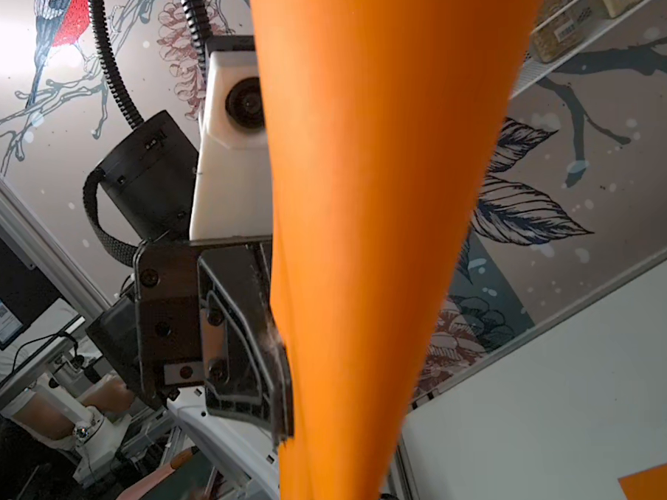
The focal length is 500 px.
Which has the larger depth value, the surface at column 235, row 248 or the surface at column 23, row 367? Format: JSON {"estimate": "surface at column 23, row 367"}
In three-dimensional space, how far apart are the surface at column 23, row 367 and the surface at column 536, row 198? [m] Format: JSON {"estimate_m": 0.952}
which is deeper the surface at column 223, row 94 or the surface at column 602, row 45
Format: JSON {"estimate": "surface at column 602, row 45"}
